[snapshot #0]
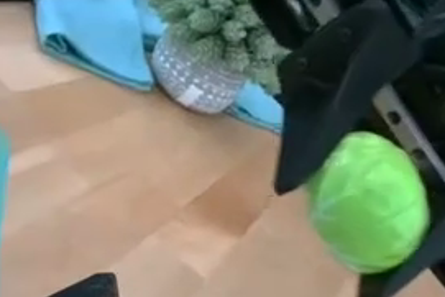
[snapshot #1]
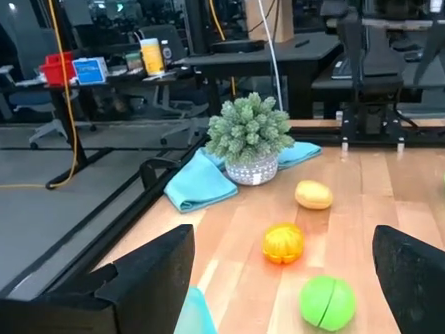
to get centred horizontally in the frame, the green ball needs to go left.
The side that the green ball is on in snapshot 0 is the right.
